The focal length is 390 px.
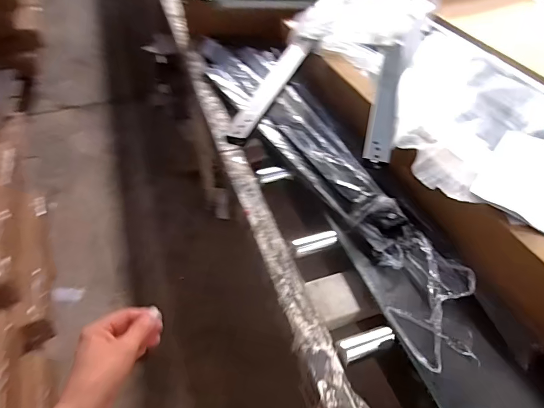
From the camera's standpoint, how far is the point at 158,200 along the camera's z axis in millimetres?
2029

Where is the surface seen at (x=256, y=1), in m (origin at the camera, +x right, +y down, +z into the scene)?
(-0.054, -0.692, 1.333)

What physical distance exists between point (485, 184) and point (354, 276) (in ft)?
0.868

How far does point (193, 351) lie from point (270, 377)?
0.305 meters

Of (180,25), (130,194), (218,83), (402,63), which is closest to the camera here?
(402,63)

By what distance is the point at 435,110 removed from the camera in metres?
0.755

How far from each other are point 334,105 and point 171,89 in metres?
1.376

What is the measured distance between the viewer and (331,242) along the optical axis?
703 mm

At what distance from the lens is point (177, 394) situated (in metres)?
1.320

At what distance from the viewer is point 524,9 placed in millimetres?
1241

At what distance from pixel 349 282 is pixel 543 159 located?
0.421 metres

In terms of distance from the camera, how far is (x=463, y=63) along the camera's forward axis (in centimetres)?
89.8

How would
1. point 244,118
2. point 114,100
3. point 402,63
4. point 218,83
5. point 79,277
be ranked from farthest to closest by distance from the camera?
point 114,100 → point 79,277 → point 218,83 → point 402,63 → point 244,118

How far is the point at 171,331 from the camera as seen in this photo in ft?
4.927

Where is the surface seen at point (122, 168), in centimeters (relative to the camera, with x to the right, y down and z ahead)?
(-85.3, -20.5, 223.8)

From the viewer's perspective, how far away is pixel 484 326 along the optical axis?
583mm

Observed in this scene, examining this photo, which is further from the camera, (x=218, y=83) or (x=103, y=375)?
(x=218, y=83)

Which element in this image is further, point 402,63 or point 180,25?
point 180,25

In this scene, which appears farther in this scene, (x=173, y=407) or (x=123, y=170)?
(x=123, y=170)

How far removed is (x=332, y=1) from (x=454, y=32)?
0.339 metres

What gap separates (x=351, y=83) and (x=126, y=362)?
702 mm

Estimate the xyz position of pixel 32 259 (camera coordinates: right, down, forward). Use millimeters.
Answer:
(-738, 170, 1212)

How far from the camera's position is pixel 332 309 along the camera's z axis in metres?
0.649
